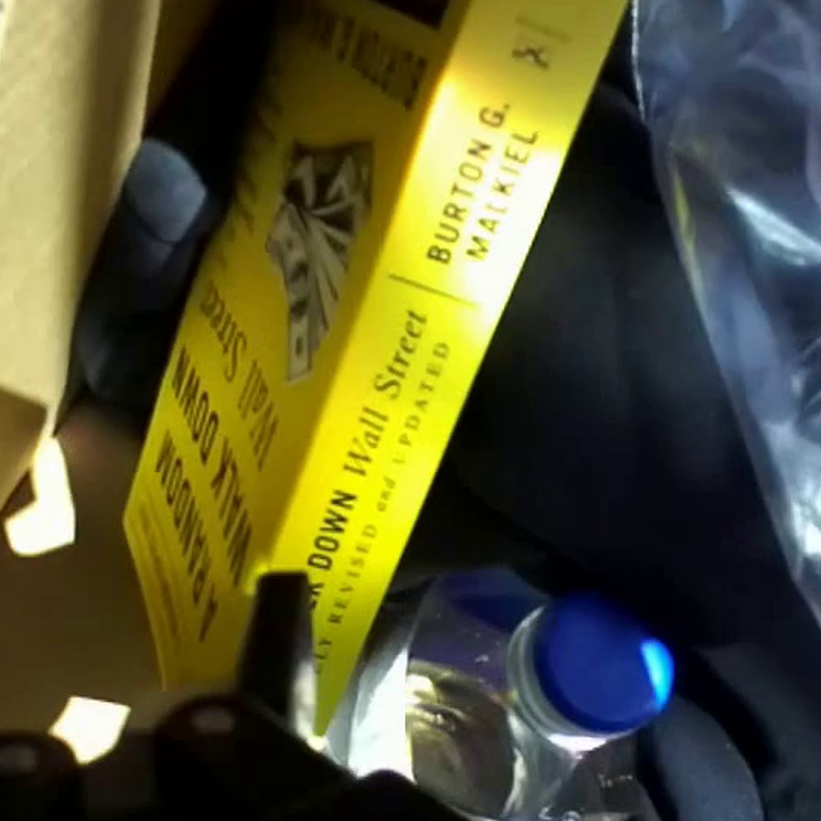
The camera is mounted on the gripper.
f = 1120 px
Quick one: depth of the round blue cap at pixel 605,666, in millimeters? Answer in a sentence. The camera is separated from the round blue cap at pixel 605,666 by 231 millimeters.
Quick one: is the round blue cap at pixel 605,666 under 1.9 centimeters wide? No.
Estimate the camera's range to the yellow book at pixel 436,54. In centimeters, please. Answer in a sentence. The yellow book at pixel 436,54 is at a depth of 22.4 centimeters.
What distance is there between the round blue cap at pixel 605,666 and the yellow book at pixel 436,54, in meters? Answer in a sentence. A straight line from the round blue cap at pixel 605,666 to the yellow book at pixel 436,54 would be 0.129 meters long.
